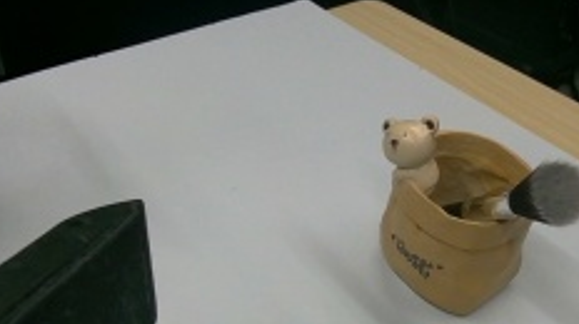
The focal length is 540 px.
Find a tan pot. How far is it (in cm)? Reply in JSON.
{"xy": [452, 255], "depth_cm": 27.6}
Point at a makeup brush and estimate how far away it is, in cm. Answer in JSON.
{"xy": [547, 195], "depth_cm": 21.3}
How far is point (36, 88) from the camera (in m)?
0.474
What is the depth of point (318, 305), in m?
0.313
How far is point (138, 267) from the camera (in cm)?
8.0
